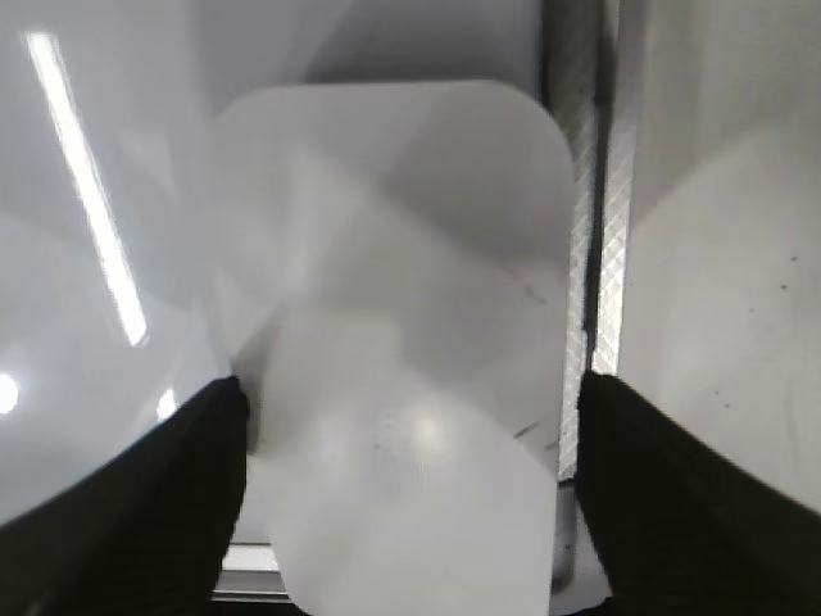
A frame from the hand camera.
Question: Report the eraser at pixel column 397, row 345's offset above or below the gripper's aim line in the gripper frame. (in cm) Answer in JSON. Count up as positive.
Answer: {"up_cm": 1.8}

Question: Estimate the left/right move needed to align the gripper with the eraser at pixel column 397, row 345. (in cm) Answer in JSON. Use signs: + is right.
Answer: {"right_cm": -0.2}

